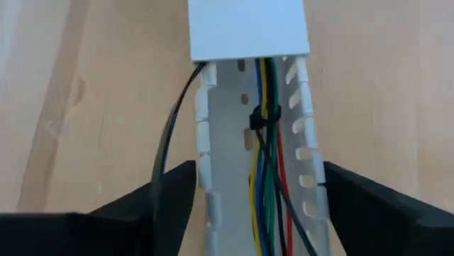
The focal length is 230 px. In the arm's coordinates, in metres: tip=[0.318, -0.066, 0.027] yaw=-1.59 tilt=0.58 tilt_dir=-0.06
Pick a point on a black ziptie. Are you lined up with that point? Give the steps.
Black ziptie: at (262, 121)
Where the gripper would land: (243, 174)
Error right in the picture ≈ 0.008 m
Error up in the picture ≈ 0.025 m
Picture right, in the arm's axes = (cos(yaw), sin(yaw)) = (cos(-1.59), sin(-1.59)) = (-0.019, -1.000)
Picture up, in the arm's axes = (-sin(yaw), cos(yaw)) = (1.000, -0.019)
Move = error right × picture right + error up × picture up = 0.008 × (-0.019, -1.000) + 0.025 × (1.000, -0.019) = (0.025, -0.008) m
New position = tip + move = (0.318, -0.066) + (0.025, -0.008) = (0.343, -0.074) m
Distance to move = √(0.025² + (-0.008)²) = 0.026 m
Lined up (within 0.02 m)? 0.026 ≥ 0.02, so no
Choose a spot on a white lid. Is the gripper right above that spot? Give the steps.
White lid: at (247, 28)
Where the gripper would land: (243, 174)
Error right in the picture ≈ -0.003 m
Error up in the picture ≈ 0.058 m
Picture right, in the arm's axes = (cos(yaw), sin(yaw)) = (cos(-1.59), sin(-1.59)) = (-0.019, -1.000)
Picture up, in the arm's axes = (-sin(yaw), cos(yaw)) = (1.000, -0.019)
Move = error right × picture right + error up × picture up = -0.003 × (-0.019, -1.000) + 0.058 × (1.000, -0.019) = (0.058, 0.002) m
New position = tip + move = (0.318, -0.066) + (0.058, 0.002) = (0.376, -0.064) m
Distance to move = √(0.058² + 0.002²) = 0.058 m
Lined up (within 0.02 m)? 0.058 ≥ 0.02, so no
